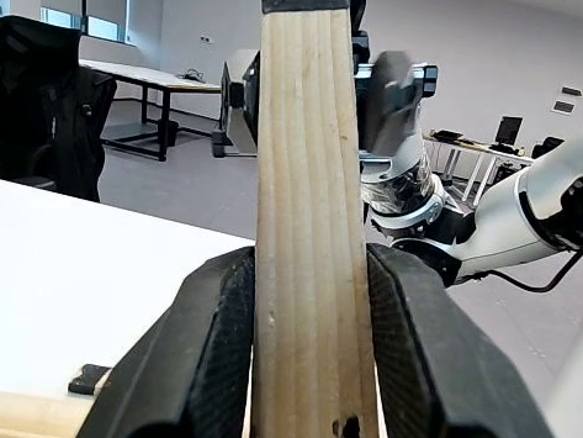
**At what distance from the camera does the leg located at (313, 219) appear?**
9.4 centimeters

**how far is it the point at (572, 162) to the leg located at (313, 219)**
28.2 centimeters

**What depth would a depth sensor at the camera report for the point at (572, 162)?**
28.1 centimeters

